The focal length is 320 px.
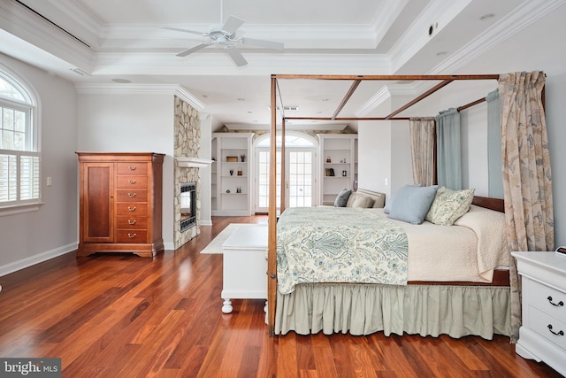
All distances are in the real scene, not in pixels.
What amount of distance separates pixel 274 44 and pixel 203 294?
257 centimetres

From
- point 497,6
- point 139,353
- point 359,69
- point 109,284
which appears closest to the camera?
point 139,353

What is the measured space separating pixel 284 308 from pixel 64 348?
4.98 feet

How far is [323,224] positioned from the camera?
2555 millimetres

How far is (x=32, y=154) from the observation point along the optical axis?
4.12 metres

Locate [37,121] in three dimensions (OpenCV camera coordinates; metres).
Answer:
(-3.25, -0.89, 4.23)

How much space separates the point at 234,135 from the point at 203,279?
19.3 feet

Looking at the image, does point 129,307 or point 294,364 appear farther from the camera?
point 129,307

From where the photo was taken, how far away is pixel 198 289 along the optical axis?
330cm

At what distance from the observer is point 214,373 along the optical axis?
6.26 ft

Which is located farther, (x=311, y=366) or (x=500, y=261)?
(x=500, y=261)

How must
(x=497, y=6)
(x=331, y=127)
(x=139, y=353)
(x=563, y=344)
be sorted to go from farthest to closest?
(x=331, y=127) > (x=497, y=6) > (x=139, y=353) > (x=563, y=344)

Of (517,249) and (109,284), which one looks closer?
(517,249)

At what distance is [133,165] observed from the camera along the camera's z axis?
15.1 ft

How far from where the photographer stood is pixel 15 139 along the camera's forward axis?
3977mm

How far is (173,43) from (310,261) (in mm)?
3421

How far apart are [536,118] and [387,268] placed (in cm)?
148

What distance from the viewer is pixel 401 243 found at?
2.34 m

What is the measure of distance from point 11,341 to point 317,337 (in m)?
2.16

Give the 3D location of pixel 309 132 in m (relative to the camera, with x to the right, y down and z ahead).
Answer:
(0.75, -1.63, 9.20)

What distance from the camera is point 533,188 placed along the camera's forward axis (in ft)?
7.30

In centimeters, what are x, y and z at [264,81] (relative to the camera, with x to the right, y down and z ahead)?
(-27, -159, 470)

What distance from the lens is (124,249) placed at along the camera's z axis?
181 inches
